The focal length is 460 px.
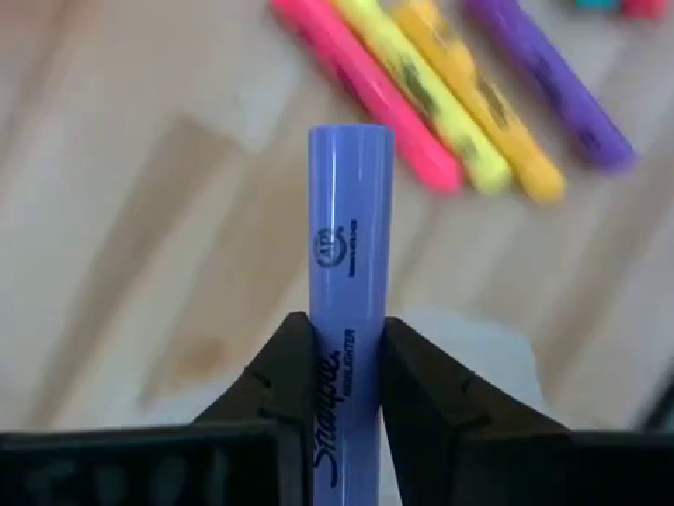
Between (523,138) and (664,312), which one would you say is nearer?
(523,138)

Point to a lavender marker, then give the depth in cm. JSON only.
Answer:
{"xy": [347, 241], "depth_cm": 9.2}

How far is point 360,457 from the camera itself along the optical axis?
0.315 feet

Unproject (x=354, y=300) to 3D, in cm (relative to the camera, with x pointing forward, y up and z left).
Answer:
(9.3, -1.0, -0.3)

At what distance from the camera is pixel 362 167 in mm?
91

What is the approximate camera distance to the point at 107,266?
8.17 inches

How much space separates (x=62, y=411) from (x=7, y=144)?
0.422ft

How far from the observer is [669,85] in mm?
252

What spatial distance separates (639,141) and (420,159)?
13.2 cm

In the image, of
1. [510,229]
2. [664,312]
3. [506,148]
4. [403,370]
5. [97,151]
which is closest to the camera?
[403,370]

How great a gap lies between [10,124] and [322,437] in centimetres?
19.3

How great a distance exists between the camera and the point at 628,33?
242 millimetres

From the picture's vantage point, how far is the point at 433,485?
6.8cm

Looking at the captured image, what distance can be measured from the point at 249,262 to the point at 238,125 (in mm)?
65

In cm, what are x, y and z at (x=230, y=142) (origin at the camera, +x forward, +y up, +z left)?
(21.0, 5.1, 5.0)

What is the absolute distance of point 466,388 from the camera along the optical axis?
2.82 inches

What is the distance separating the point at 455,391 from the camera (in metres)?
0.070
